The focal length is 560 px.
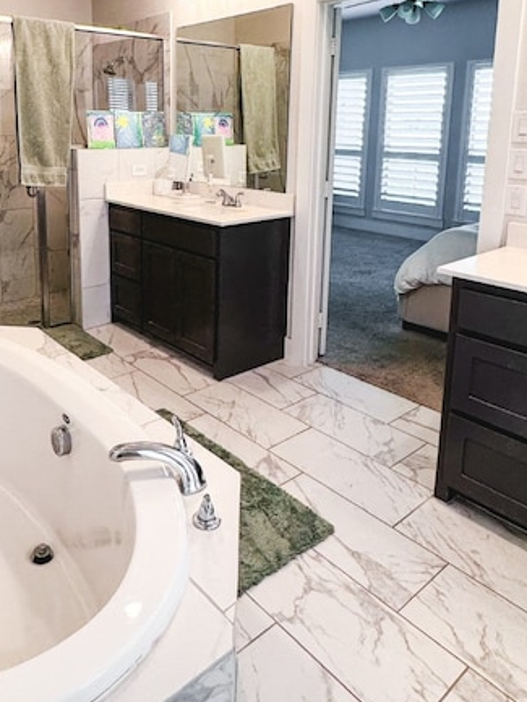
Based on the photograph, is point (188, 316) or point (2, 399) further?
point (188, 316)

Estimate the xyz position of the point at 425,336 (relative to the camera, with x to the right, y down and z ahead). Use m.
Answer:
(0.98, -0.15, 3.74)

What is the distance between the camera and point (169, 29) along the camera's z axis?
3259mm

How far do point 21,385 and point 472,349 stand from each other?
151 centimetres

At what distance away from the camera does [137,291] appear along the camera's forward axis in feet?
11.0

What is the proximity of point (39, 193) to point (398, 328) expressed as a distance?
2523 mm

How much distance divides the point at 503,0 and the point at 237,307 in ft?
5.82

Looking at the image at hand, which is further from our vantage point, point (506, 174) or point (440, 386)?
point (440, 386)

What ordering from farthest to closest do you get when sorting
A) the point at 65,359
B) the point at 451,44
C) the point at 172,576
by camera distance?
1. the point at 451,44
2. the point at 65,359
3. the point at 172,576

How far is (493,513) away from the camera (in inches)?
84.1

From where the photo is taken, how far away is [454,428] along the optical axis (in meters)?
2.12

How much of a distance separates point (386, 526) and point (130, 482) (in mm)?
1056

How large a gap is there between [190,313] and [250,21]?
167 centimetres

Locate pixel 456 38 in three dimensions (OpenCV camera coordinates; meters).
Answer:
(1.90, -3.09, 5.21)

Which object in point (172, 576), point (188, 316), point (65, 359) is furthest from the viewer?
point (188, 316)

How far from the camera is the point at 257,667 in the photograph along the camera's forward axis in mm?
1637

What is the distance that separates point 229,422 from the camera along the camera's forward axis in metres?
2.63

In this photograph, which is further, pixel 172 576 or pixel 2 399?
pixel 2 399

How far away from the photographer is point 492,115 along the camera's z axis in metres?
2.22

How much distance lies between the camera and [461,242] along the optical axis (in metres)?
3.43

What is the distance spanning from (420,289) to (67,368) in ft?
7.70

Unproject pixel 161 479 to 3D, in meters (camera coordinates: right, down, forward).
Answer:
(-0.25, 0.28, 1.41)

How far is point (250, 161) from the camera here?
122 inches
